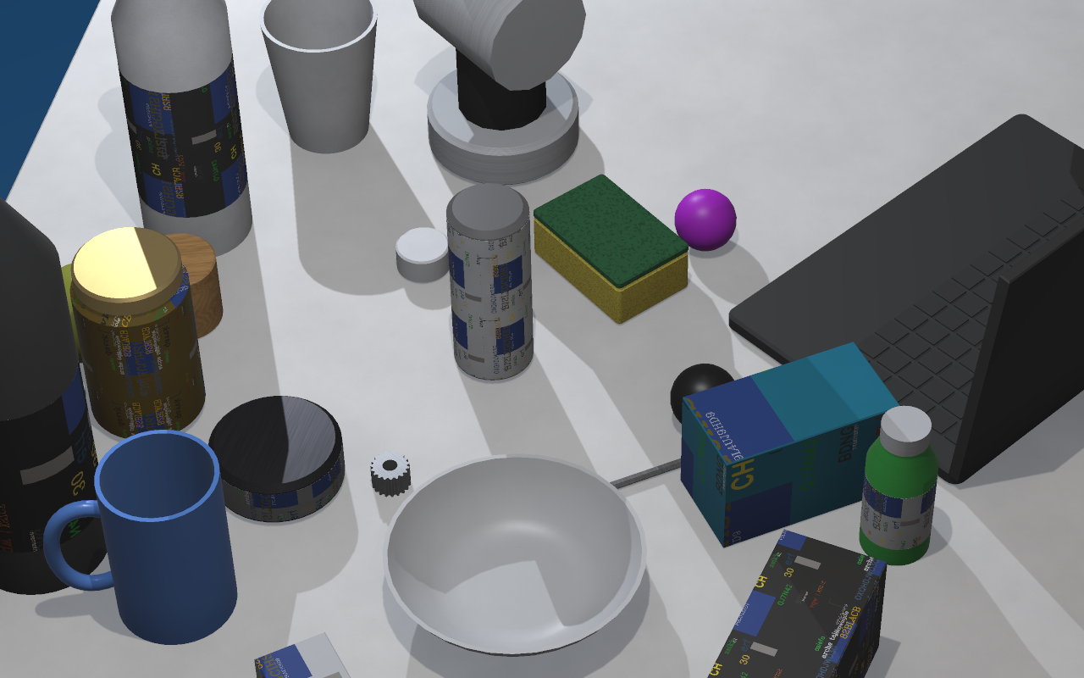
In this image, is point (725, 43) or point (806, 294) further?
point (725, 43)

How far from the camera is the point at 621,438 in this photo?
1834 millimetres

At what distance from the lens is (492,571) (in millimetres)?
1750

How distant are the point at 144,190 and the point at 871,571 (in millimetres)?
594

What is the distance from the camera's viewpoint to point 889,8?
214.7 centimetres

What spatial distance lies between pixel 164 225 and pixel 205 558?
342mm

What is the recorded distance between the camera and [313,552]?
69.64 inches

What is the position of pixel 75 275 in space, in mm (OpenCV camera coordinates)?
(-290, -40, 1765)

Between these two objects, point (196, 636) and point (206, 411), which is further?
point (206, 411)

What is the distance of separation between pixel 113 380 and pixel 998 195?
2.064 feet

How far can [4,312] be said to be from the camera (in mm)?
1587

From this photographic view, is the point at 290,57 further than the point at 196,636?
Yes

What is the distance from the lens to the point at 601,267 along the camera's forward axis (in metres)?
1.890

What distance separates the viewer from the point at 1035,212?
77.28 inches

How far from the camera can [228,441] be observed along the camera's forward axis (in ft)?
5.872

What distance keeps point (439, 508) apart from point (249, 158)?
389 millimetres

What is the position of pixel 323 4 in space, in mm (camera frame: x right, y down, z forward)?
(-156, -239, 2026)
